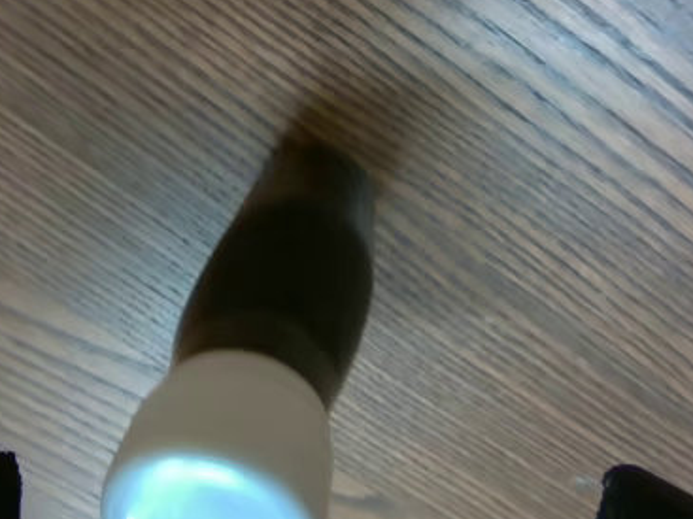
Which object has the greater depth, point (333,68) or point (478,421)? point (478,421)
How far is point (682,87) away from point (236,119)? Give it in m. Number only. 0.113
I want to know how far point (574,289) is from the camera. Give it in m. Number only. 0.180
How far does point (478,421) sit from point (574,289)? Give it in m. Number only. 0.053
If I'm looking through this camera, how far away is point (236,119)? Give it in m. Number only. 0.164
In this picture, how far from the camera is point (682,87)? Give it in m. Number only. 0.157
